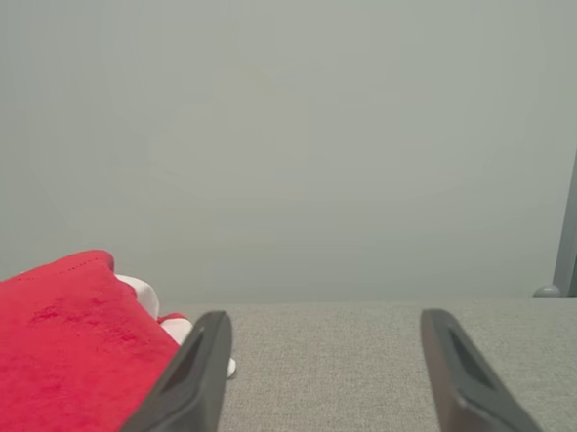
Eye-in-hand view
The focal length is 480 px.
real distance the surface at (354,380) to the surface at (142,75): 516 millimeters
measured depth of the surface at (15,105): 711 millimeters
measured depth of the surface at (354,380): 319 millimeters
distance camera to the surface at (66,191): 747 millimeters
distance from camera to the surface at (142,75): 672 millimeters
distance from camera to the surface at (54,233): 777 millimeters
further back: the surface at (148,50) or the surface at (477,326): the surface at (148,50)
